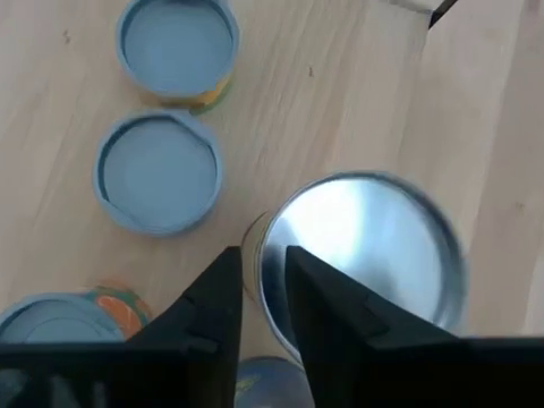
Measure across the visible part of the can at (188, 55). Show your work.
Actual span ≈ 6.1 cm
Endpoints: (118, 55), (236, 55)
Apparent span = 236 - 118 = 118 px
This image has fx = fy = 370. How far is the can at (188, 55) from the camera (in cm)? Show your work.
Distance = focal length · actual span / apparent span = 370 · 6.1 / 118 = 19.1 cm
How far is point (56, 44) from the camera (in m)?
0.27
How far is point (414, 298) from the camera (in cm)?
11.8
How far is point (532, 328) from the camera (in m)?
0.26
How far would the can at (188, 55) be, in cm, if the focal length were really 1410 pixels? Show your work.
Distance = focal length · actual span / apparent span = 1410 · 6.1 / 118 = 72.9 cm
